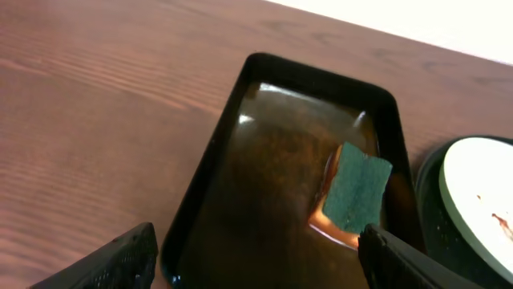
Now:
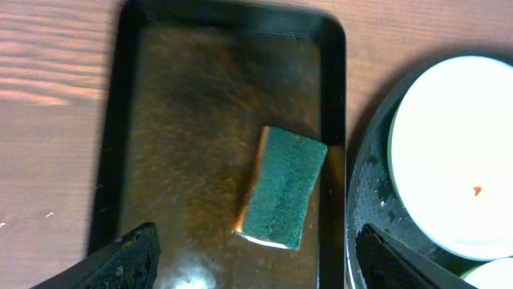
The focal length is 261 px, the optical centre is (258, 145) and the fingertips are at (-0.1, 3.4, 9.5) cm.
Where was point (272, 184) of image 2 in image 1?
[348, 183]
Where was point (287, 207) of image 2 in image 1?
[361, 204]
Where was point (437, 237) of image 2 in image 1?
out of view
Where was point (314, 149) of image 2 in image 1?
[382, 164]
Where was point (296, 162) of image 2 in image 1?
[367, 172]
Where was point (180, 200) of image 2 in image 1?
[261, 190]
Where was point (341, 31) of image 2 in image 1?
[393, 98]
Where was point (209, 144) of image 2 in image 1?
[289, 157]
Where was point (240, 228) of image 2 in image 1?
[320, 210]
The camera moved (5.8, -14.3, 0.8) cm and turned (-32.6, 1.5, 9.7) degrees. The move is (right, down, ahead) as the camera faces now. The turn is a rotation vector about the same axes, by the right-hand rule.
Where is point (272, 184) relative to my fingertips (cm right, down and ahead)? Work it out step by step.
Same point in image 1: (348, 183)
Lens distortion: small
With the camera's turn undone = (348, 183) rotated by (32.6, -1.5, -9.7) degrees = (341, 10)
Parallax in y = 10 - 184 = -174 px
Pixels from centre = 10 - 145 = -135 px
Depth = (focal length · move down - pixels from centre · move ahead) / parallax = (261 · (-14.3) - (-135) · 0.8) / (-174) = (-3732.3 - (-108)) / (-174) = -3624.3 / (-174) = 20.8 cm
Right of the camera = (x - centre x) · depth / focal length = (272 - 258) · 20.8 / 261 = 1.1 cm
Down from the camera = (y - centre y) · depth / focal length = (184 - 145) · 20.8 / 261 = 3.1 cm
From the fingertips = (right, down, depth) - fingertips = (1.1, 3.1, 20.8) - (-0.1, 3.4, 9.5) = (1.2, -0.3, 11.3) cm
Would closing now pinch that exact spot? no
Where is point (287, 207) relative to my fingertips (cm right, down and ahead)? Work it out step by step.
Same point in image 1: (361, 204)
Lens distortion: small
With the camera's turn undone = (361, 204) rotated by (32.6, -1.5, -9.7) degrees = (354, 32)
Parallax in y = 32 - 207 = -175 px
Pixels from centre = 32 - 145 = -113 px
Depth = (focal length · move down - pixels from centre · move ahead) / parallax = (261 · (-14.3) - (-113) · 0.8) / (-175) = (-3732.3 - (-90.4)) / (-175) = -3641.9 / (-175) = 20.8 cm
Right of the camera = (x - centre x) · depth / focal length = (287 - 258) · 20.8 / 261 = 2.3 cm
Down from the camera = (y - centre y) · depth / focal length = (207 - 145) · 20.8 / 261 = 4.9 cm
From the fingertips = (right, down, depth) - fingertips = (2.3, 4.9, 20.8) - (-0.1, 3.4, 9.5) = (2.4, 1.5, 11.3) cm
Would closing now pinch that exact spot? no
